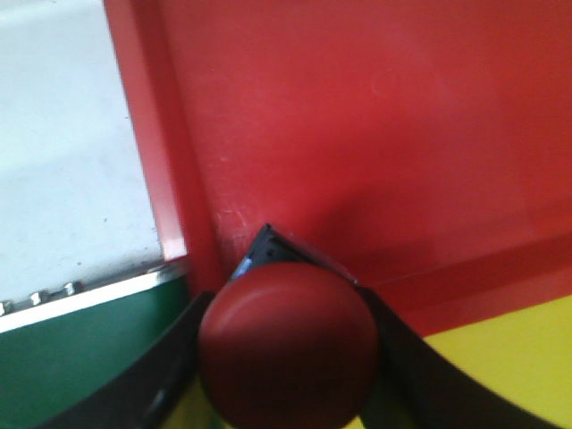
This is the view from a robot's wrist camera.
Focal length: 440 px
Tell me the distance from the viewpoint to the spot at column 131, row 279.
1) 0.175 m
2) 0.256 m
1)

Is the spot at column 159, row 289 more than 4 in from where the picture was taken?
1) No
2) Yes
2)

